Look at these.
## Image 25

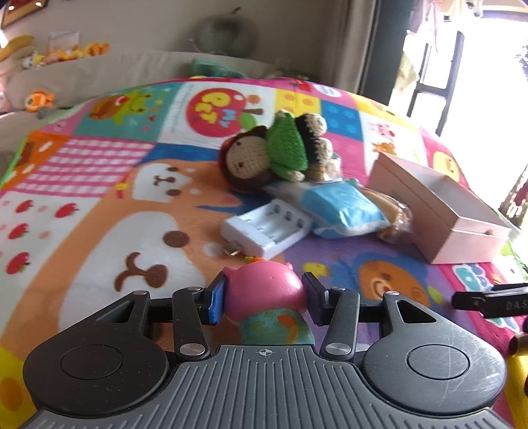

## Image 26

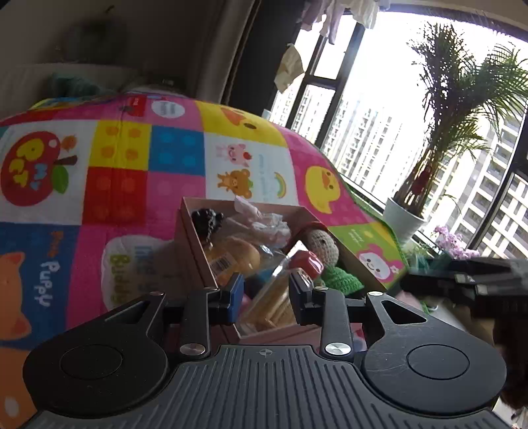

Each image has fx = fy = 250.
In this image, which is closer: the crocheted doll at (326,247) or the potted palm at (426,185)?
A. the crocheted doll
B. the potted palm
A.
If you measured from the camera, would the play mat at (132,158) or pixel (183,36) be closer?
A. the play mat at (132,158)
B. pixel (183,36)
A.
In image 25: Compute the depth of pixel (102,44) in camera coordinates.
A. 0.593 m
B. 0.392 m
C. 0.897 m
C.
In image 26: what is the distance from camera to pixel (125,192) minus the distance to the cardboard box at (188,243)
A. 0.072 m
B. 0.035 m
A.
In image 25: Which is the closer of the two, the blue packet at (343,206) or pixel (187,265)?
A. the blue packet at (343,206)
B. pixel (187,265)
B.
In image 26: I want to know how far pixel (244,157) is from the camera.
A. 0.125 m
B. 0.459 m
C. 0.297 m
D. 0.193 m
B.
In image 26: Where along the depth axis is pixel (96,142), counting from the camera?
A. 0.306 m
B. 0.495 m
A.
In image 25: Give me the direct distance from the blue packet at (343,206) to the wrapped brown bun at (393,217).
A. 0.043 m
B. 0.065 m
B.
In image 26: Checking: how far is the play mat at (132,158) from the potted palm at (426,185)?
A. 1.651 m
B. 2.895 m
A.
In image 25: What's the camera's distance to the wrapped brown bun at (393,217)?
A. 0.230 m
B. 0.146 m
A.
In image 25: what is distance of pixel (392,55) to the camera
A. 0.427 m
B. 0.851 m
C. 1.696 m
B.
